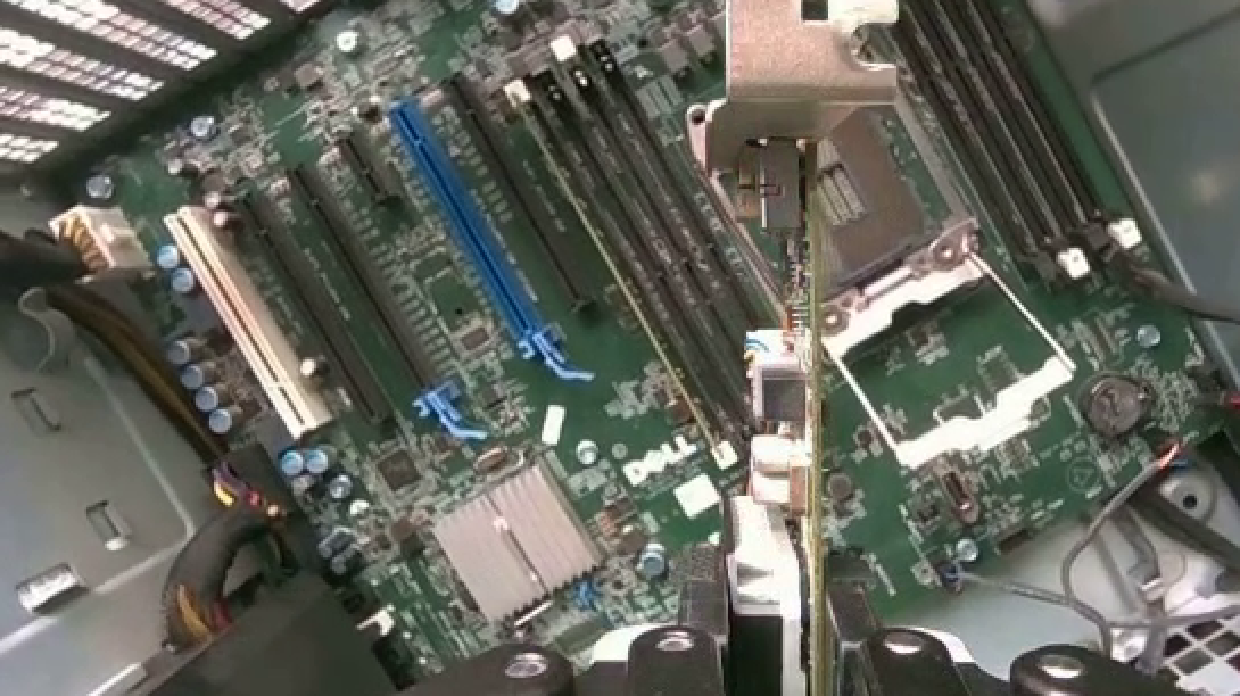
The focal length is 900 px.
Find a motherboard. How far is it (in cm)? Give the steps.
Position in the image: (463, 251)
Endpoints: (272, 456), (1062, 77)
Size in the image = sqrt((1062 - 272)^2 + (456 - 77)^2) = 876 px
Real size: about 31.0 cm
Depth = focal length * real size / size in the image = 900 * 31.0 / 876 = 31.8 cm
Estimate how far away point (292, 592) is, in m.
0.278
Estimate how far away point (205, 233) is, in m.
0.299
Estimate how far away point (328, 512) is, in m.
0.317
